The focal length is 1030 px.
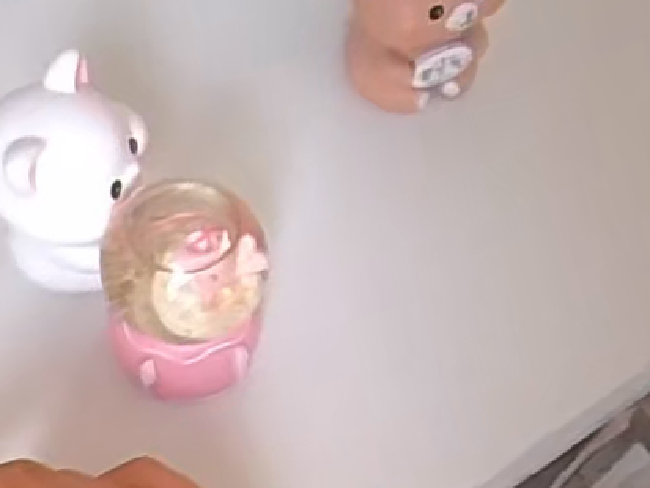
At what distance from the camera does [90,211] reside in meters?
0.273

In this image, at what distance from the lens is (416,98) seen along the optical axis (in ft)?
1.191

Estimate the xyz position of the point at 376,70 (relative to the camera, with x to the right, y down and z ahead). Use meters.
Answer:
(0.017, -0.059, 0.359)

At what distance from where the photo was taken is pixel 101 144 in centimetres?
27.2

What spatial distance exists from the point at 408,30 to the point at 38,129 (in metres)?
0.127

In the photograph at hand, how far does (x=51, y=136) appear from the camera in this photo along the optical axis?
0.865 ft

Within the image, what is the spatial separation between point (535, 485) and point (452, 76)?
1.661 ft

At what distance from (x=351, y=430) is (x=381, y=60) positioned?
0.130m

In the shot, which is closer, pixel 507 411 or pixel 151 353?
pixel 151 353

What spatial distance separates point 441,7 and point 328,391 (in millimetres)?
122

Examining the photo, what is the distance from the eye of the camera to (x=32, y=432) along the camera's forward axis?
28.5 cm

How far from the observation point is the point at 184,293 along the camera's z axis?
27.2cm

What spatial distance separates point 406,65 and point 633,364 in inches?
4.76

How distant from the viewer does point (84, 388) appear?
29.4 centimetres

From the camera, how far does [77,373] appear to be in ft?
0.970

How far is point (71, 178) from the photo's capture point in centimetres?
26.9

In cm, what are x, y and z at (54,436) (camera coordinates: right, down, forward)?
(-7.7, 5.5, 28.6)

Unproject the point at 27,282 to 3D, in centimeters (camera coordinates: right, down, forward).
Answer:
(-9.2, 1.2, 31.0)
